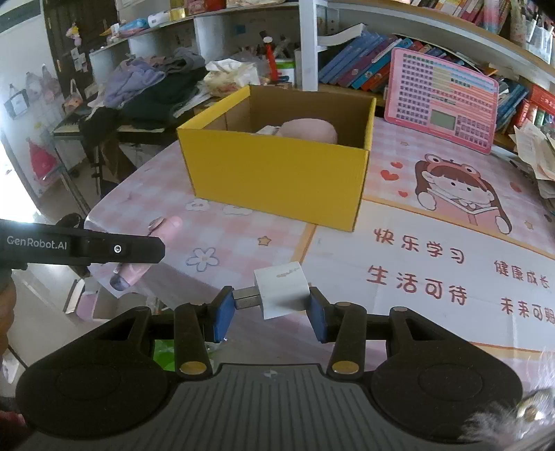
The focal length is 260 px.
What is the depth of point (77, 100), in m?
1.50
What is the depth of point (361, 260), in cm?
29.3
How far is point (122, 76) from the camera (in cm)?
61.1
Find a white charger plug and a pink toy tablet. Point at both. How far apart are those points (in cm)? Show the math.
White charger plug: pixel (283, 290), depth ~ 13.1 cm
Pink toy tablet: pixel (444, 101), depth ~ 48.6 cm
Difference in the image plane ~ 57.2 cm
Depth difference = 48.6 - 13.1 = 35.5 cm
Distance = sqrt(difference in the image plane**2 + depth difference**2) = sqrt(57.2**2 + 35.5**2) = 67.3 cm
